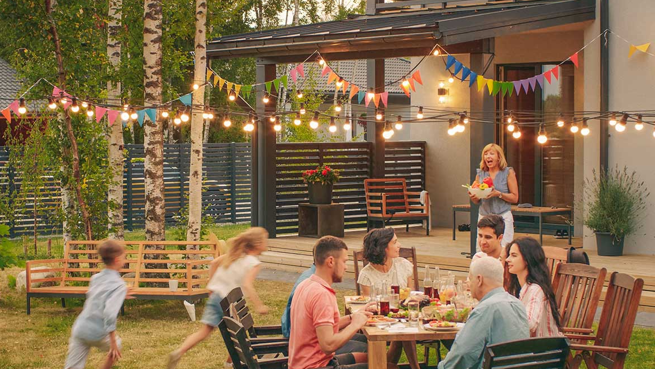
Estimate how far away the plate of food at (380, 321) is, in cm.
568.8
